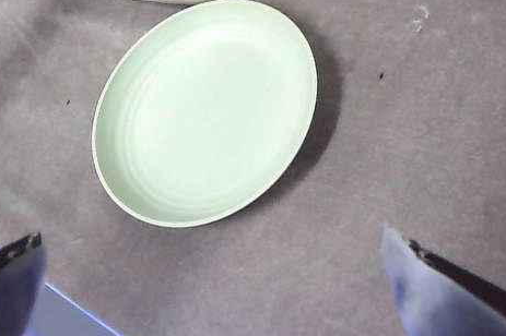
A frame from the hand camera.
(1) What is the distance between the camera and the plate at 206,109?
[a] 25.1 inches [b] 16.2 inches
Solution: b
(2) Q: lateral offset of the plate at 206,109 from the end effector's fingertips.
Solution: 0.4 inches to the left
